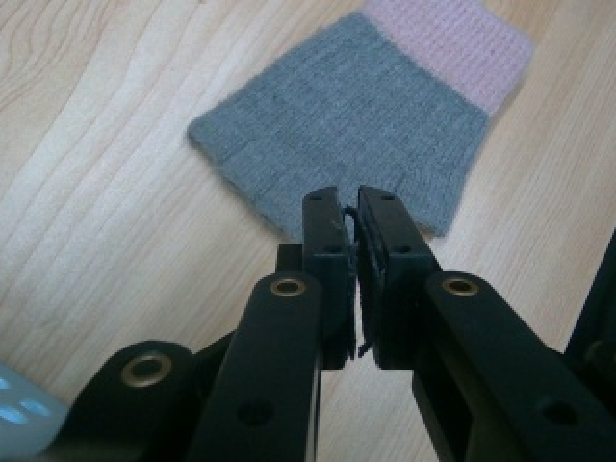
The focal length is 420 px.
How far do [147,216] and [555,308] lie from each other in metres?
0.186

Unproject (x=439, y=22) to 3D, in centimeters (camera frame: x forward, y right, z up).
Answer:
(19.9, 6.4, 10.1)

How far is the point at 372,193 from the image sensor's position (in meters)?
0.113

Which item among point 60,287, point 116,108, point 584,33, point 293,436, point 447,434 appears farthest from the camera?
point 584,33

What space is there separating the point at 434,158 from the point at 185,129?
11.1cm

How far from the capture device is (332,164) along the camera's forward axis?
0.182 meters

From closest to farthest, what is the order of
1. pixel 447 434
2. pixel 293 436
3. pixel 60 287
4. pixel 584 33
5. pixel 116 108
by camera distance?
pixel 293 436
pixel 447 434
pixel 60 287
pixel 116 108
pixel 584 33

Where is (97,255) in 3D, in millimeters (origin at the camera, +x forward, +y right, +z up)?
(166, -83, -9)

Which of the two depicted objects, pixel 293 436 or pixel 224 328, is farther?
pixel 224 328

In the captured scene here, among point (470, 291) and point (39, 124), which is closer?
point (470, 291)

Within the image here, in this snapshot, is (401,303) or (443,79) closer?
(401,303)

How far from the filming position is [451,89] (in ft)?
0.637

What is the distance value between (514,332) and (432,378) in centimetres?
2.0

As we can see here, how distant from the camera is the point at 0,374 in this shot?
5.40 inches

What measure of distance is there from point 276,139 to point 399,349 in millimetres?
120

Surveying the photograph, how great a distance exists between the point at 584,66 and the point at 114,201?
0.838 ft

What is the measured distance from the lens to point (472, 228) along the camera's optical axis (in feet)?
0.636

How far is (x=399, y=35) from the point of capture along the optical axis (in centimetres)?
19.6

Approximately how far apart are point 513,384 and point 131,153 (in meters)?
0.169

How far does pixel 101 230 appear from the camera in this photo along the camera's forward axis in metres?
0.168

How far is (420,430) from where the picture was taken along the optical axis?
167mm

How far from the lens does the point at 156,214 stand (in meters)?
0.173

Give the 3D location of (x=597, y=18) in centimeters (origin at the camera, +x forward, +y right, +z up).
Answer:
(24.1, 17.2, 12.6)
